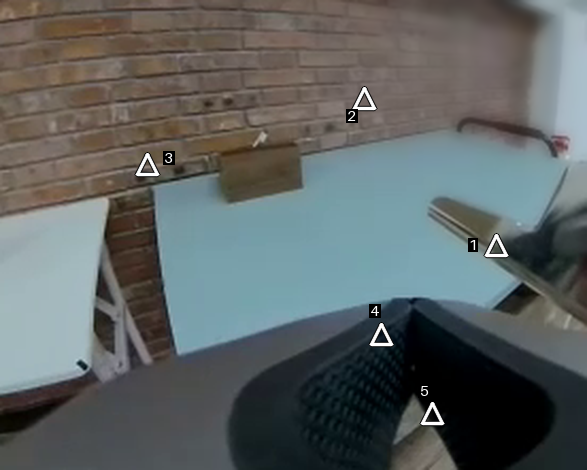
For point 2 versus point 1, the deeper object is point 2.
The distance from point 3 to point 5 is 95cm.
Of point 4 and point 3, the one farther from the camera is point 3.
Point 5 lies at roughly 10cm from the camera.
